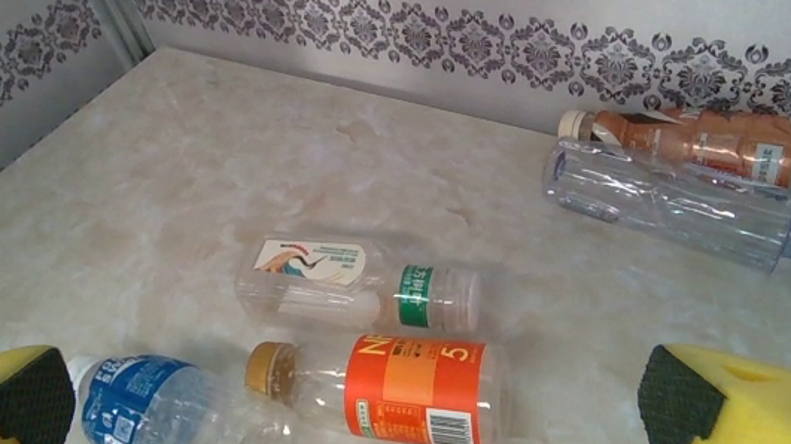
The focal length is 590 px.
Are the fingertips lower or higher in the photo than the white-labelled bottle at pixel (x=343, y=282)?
lower

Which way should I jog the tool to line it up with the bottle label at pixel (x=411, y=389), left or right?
right

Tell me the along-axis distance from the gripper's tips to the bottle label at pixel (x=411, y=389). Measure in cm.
16.1

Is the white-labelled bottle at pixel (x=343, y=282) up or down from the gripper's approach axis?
down

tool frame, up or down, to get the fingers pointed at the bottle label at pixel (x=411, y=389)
down

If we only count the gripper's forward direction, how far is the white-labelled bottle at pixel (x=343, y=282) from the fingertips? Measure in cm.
23.7

